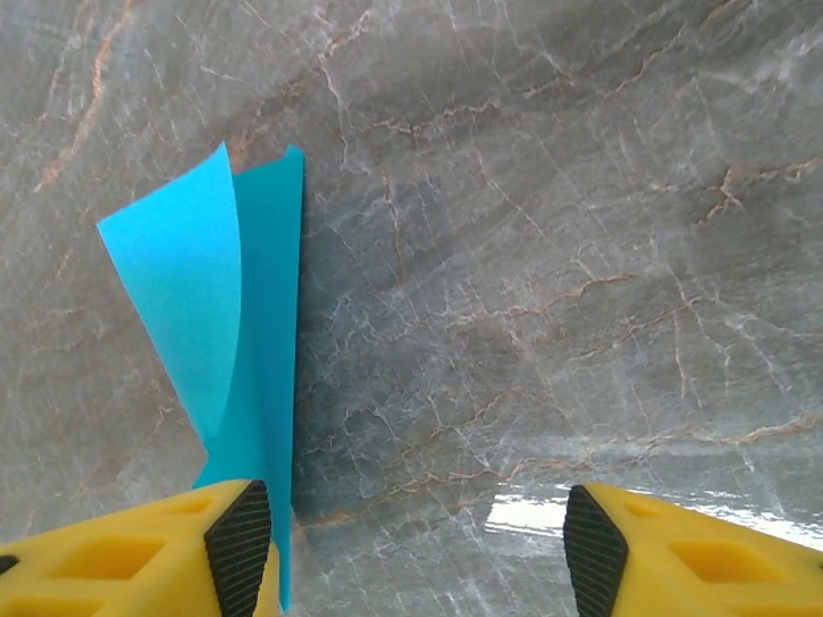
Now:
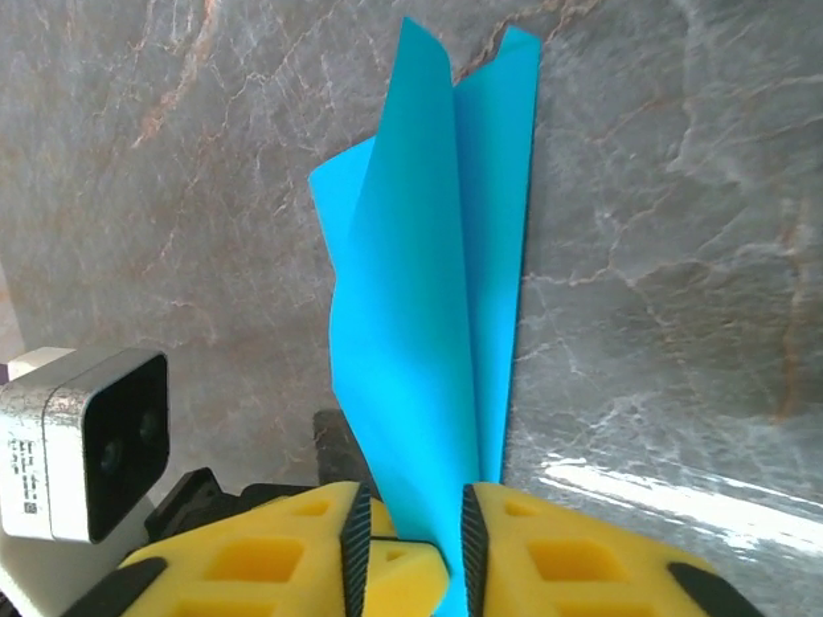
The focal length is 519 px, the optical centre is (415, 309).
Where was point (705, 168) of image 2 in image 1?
[354, 166]
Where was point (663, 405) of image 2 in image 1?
[358, 294]
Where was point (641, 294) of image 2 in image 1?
[339, 235]
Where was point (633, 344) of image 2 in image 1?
[340, 263]
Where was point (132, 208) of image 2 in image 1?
[32, 240]
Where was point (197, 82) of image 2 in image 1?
[88, 141]
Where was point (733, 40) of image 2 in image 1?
[354, 107]
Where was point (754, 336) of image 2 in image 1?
[385, 245]
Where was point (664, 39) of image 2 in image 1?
[330, 107]
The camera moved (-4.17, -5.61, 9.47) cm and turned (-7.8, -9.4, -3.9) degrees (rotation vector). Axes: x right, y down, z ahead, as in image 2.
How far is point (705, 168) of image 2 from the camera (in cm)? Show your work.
Match in image 1: (354, 166)
Lens distortion: small
With the camera's turn undone = (354, 166) rotated by (7.8, 9.4, 3.9) degrees = (451, 86)
Disparity in x = 451 − 705 = -254 px
Pixels from centre = 451 − 415 = 36 px
Depth = (focal length × move right − pixels from centre × move ahead) ÷ disparity = (519 × (-4.17) − 36 × 9.47) ÷ (-254) = (-2164.23 − 340.92) ÷ (-254) = -2505.15 ÷ (-254) = 9.9 cm
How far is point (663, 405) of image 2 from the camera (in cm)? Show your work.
Match in image 1: (358, 294)
Lens distortion: small
With the camera's turn undone = (358, 294) rotated by (7.8, 9.4, 3.9) degrees = (447, 222)
Disparity in x = 447 − 663 = -216 px
Pixels from centre = 447 − 415 = 32 px
Depth = (focal length × move right − pixels from centre × move ahead) ÷ disparity = (519 × (-4.17) − 32 × 9.47) ÷ (-216) = (-2164.23 − 303.04) ÷ (-216) = -2467.27 ÷ (-216) = 11.4 cm
